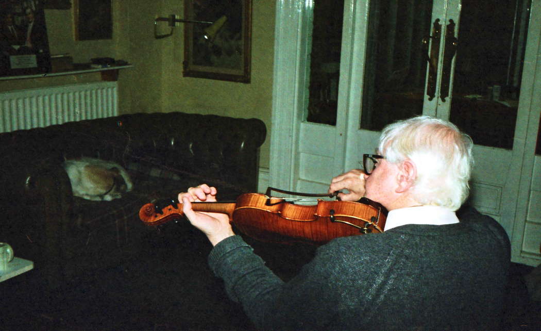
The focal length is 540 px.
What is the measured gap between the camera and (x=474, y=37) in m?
3.60

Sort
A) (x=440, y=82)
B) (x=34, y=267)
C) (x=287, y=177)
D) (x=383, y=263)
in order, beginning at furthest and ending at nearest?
(x=287, y=177) > (x=440, y=82) > (x=34, y=267) > (x=383, y=263)

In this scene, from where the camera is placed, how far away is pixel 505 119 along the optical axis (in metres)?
3.59

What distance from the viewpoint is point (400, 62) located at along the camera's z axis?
3855mm

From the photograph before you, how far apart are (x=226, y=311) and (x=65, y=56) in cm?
224

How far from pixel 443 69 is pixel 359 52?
62cm

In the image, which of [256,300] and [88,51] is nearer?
[256,300]

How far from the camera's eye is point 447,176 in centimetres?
125

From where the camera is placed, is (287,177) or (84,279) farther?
(287,177)

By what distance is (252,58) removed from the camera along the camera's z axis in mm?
4438

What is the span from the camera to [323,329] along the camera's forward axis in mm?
1146

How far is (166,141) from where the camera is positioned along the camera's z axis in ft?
12.6

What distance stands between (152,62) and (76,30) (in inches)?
31.8

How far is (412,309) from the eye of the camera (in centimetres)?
112

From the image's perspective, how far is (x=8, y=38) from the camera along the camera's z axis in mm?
3488

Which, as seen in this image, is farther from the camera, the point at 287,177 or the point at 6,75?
the point at 287,177

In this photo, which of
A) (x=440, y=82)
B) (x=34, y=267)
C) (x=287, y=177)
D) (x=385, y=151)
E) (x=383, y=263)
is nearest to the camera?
(x=383, y=263)

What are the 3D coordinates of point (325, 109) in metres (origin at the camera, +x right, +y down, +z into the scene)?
(0.43, -0.43, 4.20)

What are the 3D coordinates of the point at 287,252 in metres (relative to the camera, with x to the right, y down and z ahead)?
(0.12, 0.60, 3.71)

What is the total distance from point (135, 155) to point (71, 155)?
492mm

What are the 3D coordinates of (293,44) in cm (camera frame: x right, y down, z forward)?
(18, -91, 407)

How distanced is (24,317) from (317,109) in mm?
2508

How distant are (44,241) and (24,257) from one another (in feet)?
0.71
